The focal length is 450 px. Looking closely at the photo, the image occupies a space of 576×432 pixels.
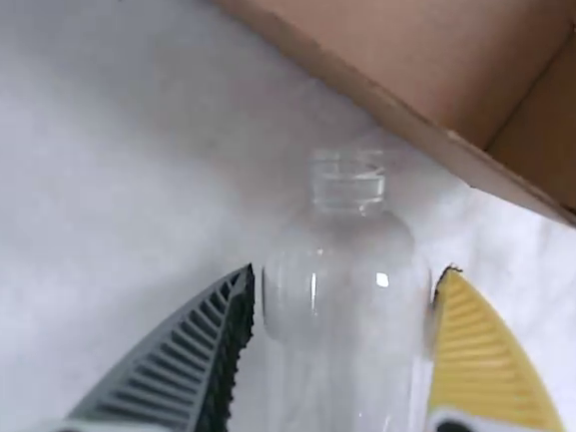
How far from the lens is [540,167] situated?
0.100 m

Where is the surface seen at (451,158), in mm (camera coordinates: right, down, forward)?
(35, -12, 97)

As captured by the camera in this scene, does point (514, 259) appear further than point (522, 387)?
Yes

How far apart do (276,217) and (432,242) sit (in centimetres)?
4.9

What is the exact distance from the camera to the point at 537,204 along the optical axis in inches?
3.09

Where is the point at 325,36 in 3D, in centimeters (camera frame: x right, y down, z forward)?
(1.0, -4.9, 12.2)

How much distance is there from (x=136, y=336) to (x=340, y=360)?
0.064 meters

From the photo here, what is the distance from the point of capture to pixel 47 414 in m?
0.138

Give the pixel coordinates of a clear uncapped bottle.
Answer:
[347, 308]

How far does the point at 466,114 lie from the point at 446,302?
0.055 metres

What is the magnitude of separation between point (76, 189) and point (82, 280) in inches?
1.05

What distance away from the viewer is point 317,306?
107 mm

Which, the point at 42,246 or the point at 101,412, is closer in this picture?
the point at 101,412

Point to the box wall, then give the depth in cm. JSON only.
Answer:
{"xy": [437, 79], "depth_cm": 12.6}

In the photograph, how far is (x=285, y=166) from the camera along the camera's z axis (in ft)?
0.422

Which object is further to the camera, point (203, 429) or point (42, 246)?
point (42, 246)

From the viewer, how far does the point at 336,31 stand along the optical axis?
0.400 ft

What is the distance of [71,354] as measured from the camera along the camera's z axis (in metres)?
0.135

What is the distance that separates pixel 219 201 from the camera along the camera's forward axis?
12.9 centimetres
